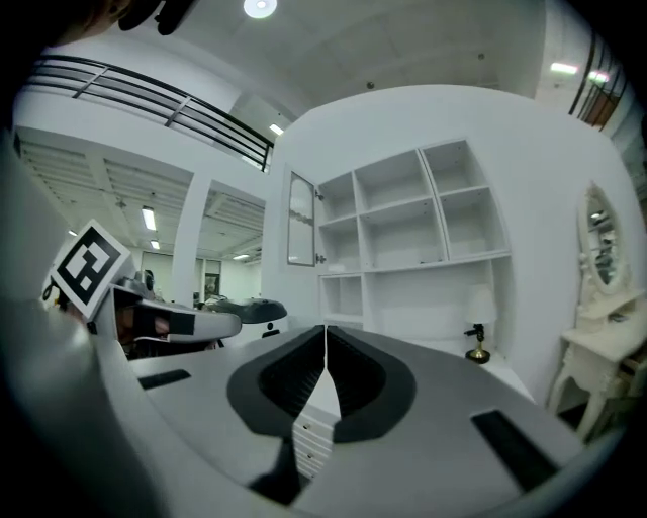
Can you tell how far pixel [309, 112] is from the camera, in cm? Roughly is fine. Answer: 185 cm.
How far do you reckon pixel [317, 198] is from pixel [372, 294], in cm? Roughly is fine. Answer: 73 cm.
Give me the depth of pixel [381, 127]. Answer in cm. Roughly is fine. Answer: 106 cm.
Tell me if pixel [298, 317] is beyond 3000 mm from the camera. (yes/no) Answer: No.
